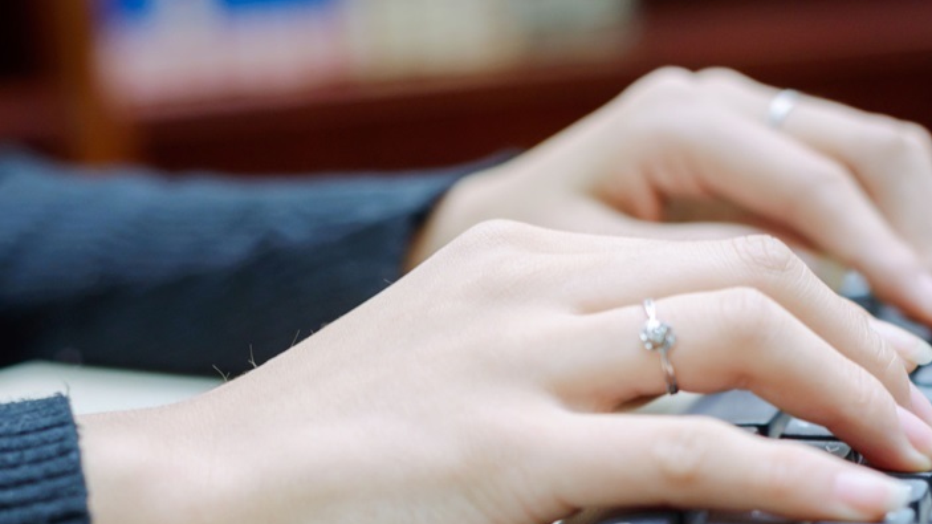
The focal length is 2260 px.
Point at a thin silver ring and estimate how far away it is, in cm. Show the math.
Location: (659, 341)
Opposite edges: (646, 300), (674, 393)
Apparent size = sqrt((674 - 646)^2 + (393 - 300)^2) = 97 px
Physical size ≈ 1.8 cm
Distance from the camera = focal length * physical size / apparent size = 2260 * 1.8 / 97 = 41.9 cm
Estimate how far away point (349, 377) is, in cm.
41.7
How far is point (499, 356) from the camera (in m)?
0.411
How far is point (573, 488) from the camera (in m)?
0.398
